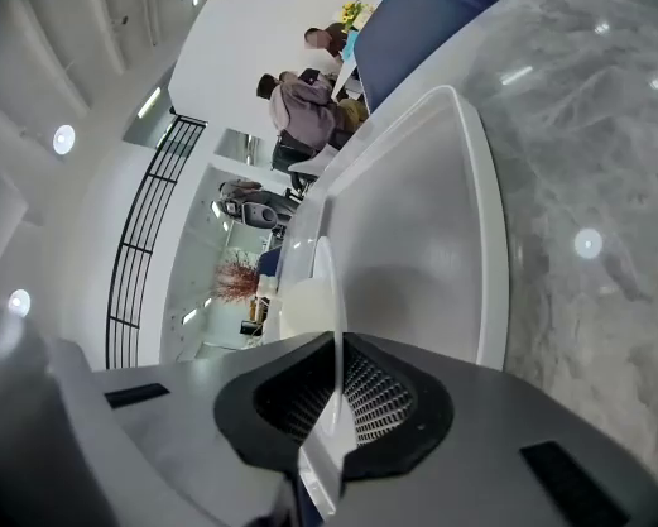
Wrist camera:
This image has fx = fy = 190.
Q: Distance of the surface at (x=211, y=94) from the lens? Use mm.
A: Looks like 2289 mm.
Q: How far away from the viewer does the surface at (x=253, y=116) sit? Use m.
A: Approximately 2.758 m.
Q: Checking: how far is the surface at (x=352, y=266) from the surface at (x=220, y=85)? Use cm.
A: ~386.8 cm
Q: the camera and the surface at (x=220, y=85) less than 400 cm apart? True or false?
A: true
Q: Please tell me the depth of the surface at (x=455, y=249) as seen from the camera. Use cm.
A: I'd say 10.2 cm.
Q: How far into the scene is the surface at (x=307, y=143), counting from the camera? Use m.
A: Maybe 1.144 m.
